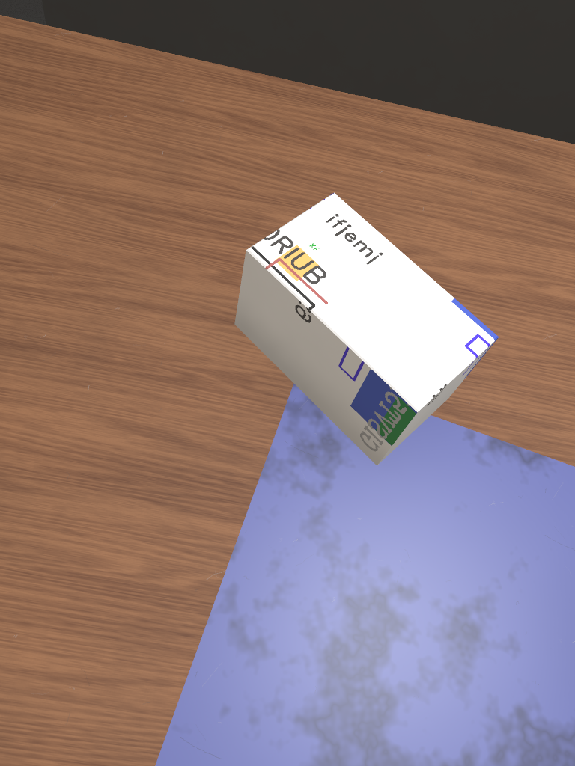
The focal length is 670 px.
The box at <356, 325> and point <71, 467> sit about 0.168 m from each other.
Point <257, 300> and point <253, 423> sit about 0.070 m from each other.
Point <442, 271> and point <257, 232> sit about 0.129 m from each other.
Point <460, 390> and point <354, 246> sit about 0.120 m from each other.
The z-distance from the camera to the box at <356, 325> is 0.337 m.
